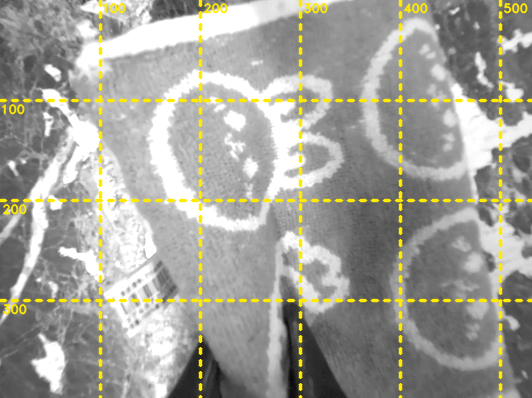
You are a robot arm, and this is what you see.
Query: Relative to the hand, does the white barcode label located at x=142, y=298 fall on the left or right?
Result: left
